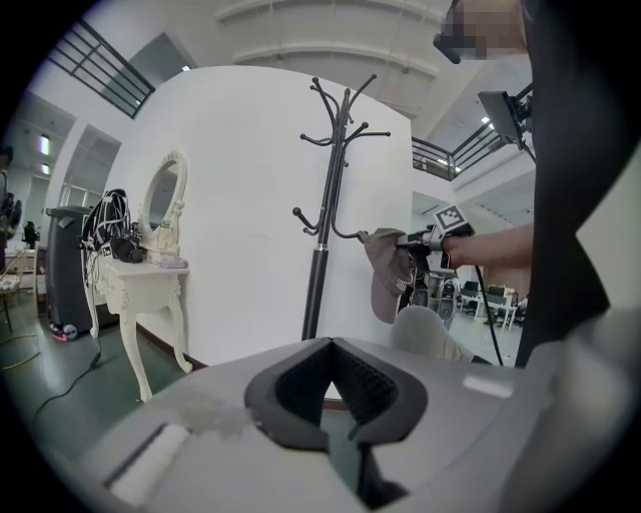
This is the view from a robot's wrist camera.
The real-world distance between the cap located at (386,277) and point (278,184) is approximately 72.4 centimetres.
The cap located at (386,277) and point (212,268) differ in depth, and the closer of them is the cap located at (386,277).
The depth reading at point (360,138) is 77.0 centimetres.
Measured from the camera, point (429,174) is 223.7 centimetres away.
